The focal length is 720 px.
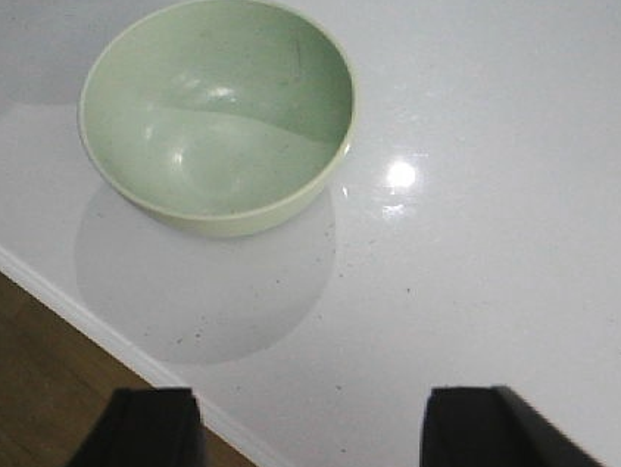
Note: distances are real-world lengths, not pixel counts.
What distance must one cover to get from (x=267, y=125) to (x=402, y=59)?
9.9 cm

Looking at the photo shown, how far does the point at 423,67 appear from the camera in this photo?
439mm

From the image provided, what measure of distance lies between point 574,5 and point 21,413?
984 mm

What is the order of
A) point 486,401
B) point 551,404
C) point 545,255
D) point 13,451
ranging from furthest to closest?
point 13,451
point 545,255
point 551,404
point 486,401

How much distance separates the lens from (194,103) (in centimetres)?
40.2

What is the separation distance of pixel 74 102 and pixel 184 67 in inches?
3.22

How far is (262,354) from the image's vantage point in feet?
1.158

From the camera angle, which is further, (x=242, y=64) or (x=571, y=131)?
(x=571, y=131)

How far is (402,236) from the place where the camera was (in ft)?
1.258

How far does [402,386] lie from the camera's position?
346 mm

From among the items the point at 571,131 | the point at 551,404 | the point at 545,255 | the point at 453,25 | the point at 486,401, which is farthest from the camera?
the point at 453,25

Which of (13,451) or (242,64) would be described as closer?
(242,64)

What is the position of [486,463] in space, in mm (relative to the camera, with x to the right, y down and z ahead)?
(22, 29, 93)

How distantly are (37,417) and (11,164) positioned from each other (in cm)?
81.4

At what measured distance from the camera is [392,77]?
435 millimetres

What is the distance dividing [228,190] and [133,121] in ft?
0.199

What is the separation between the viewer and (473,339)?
0.357m

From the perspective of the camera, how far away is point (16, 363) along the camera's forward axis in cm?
114.8

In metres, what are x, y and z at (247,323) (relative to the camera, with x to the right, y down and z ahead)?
(-0.031, 0.045, 0.360)

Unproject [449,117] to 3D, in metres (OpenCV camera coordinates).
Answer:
(0.080, -0.067, 0.421)

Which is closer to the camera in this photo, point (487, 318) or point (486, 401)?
point (486, 401)

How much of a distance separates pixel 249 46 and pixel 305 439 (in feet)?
0.666

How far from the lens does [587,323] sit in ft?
1.188
